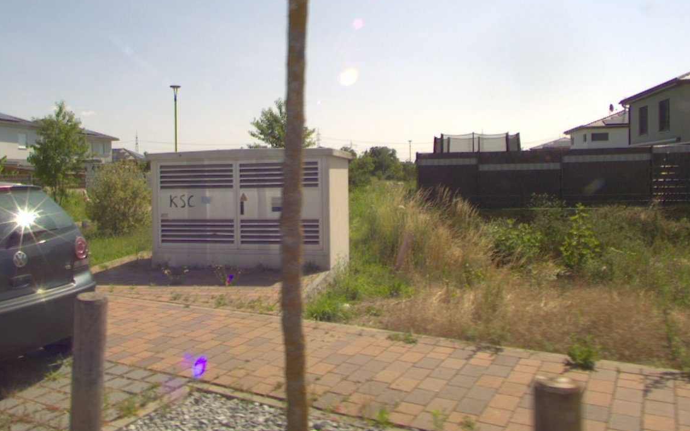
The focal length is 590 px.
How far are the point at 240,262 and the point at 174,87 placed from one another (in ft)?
62.1

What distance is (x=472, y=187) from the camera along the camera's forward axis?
20381 mm

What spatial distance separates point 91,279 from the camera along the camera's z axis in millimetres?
4449

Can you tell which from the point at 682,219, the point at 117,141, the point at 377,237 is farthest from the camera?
the point at 117,141

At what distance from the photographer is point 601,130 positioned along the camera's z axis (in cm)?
6634

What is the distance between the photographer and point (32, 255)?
3.96 metres

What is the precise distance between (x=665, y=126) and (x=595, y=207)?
23.7 m

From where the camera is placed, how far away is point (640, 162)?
19503 millimetres

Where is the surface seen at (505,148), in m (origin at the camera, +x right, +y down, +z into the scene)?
(5.27, -2.17, 20.57)

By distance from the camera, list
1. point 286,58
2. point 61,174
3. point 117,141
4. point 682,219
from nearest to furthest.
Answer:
point 286,58 < point 682,219 < point 61,174 < point 117,141

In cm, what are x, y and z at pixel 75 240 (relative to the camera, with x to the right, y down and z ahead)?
(-207, 19, 435)

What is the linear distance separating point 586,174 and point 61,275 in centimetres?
1831

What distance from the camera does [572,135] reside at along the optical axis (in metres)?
74.4

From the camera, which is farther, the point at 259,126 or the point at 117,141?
the point at 117,141

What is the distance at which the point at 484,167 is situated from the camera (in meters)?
20.2

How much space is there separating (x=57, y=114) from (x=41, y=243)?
22090mm

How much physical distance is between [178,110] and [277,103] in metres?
4.69

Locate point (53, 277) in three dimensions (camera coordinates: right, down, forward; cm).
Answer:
(-211, 43, 409)

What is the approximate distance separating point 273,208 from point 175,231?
5.23 feet

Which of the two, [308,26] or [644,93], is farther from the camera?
[644,93]

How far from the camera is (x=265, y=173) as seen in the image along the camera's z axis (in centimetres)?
865

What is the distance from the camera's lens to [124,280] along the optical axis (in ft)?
26.2

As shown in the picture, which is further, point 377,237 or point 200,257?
point 377,237
